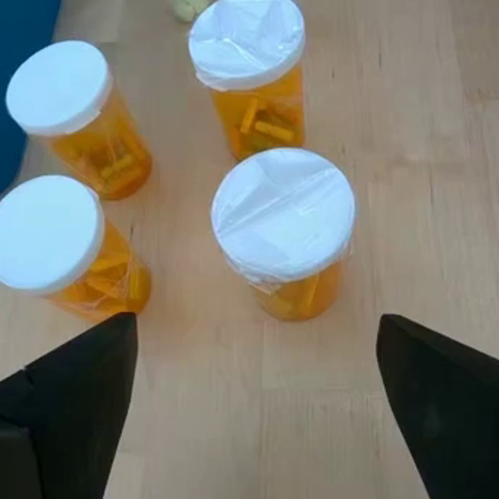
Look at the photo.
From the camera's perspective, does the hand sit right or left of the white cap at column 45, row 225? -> right
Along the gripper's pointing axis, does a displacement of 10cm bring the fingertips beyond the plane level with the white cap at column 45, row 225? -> Yes.
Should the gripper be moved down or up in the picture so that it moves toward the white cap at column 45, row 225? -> up
